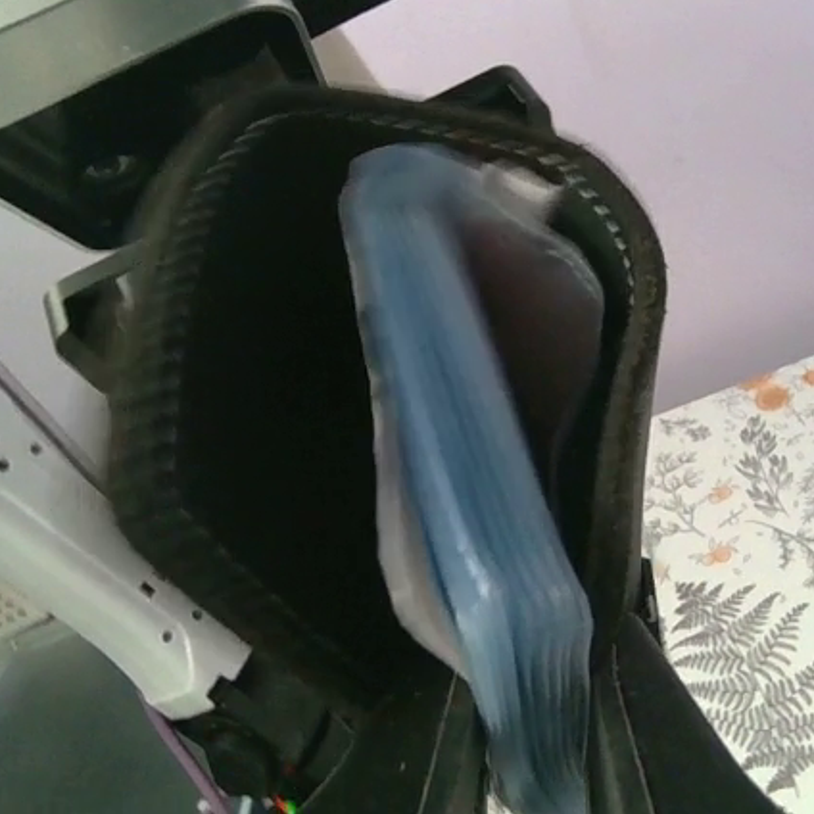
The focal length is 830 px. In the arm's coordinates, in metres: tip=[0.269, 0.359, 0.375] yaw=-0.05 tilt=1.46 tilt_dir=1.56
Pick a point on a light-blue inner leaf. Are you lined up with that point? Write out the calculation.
Light-blue inner leaf: at (461, 473)
Spot straight below the gripper: (546, 657)
Error right in the picture ≈ 0.003 m
Error up in the picture ≈ -0.002 m
Picture right, in the arm's axes = (cos(yaw), sin(yaw)) = (cos(-0.05), sin(-0.05)) = (0.999, -0.050)
Picture up, in the arm's axes = (-sin(yaw), cos(yaw)) = (0.050, 0.999)
Move = error right × picture right + error up × picture up = 0.003 × (0.999, -0.050) + (-0.002) × (0.050, 0.999) = (0.003, -0.002) m
New position = tip + move = (0.269, 0.359) + (0.003, -0.002) = (0.272, 0.357) m
Length of the move = √(0.003² + (-0.002)²) = 0.004 m
Lined up (within 0.02 m)? 0.004 < 0.02, so yes
